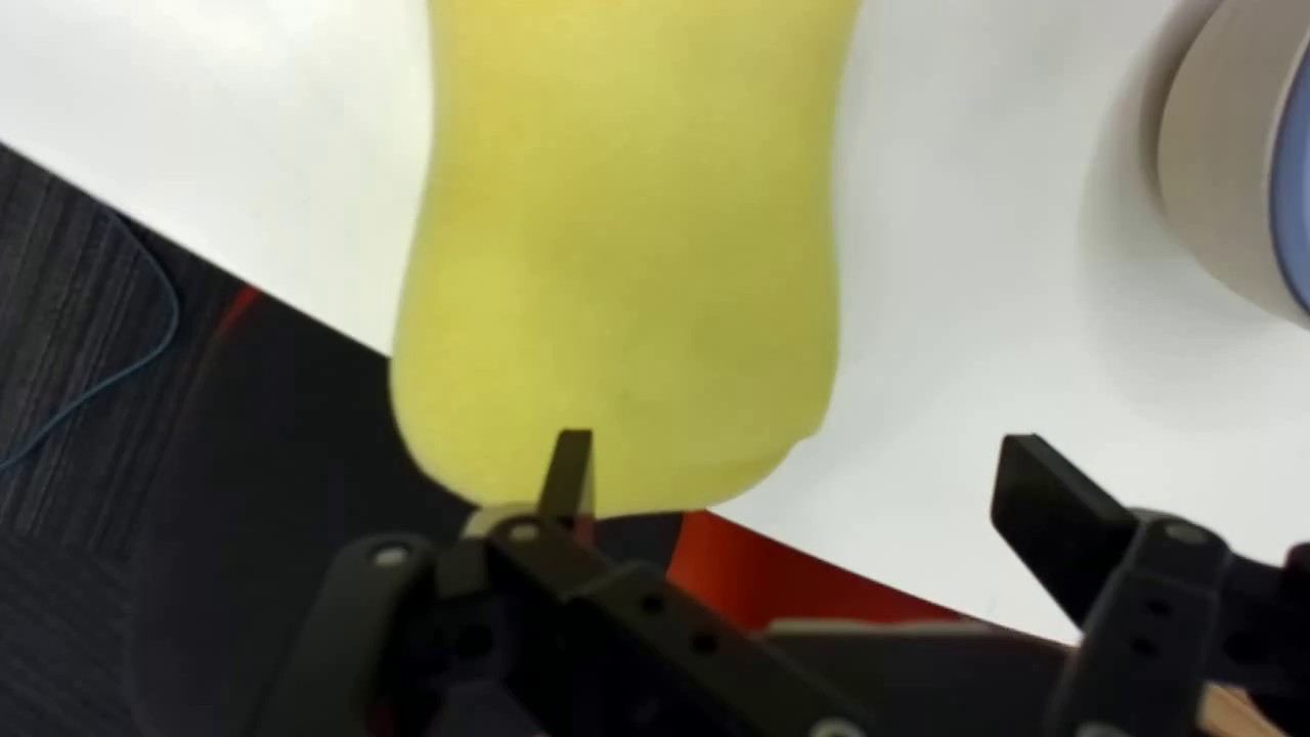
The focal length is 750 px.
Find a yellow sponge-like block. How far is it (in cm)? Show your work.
Location: (620, 305)
Endpoints: (417, 238), (834, 263)
Span in the image = sqrt((834 - 417)^2 + (263 - 238)^2) = 418 px
Physical span ≈ 10.8 cm
Depth = focal length * physical span / span in the image = 750 * 10.8 / 418 = 19.4 cm
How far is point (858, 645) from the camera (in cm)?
9.3
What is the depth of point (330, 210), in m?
0.23
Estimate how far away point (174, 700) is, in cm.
60.1
